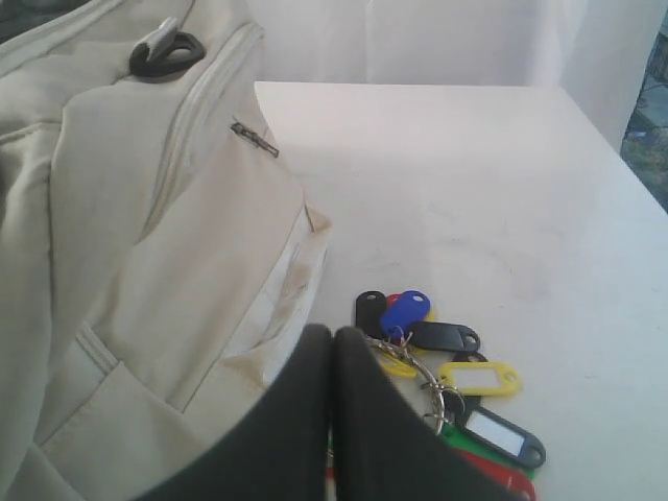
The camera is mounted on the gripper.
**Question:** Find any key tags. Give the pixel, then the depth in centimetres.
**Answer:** (476, 378), 31 cm

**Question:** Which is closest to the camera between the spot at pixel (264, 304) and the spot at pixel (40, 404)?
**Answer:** the spot at pixel (40, 404)

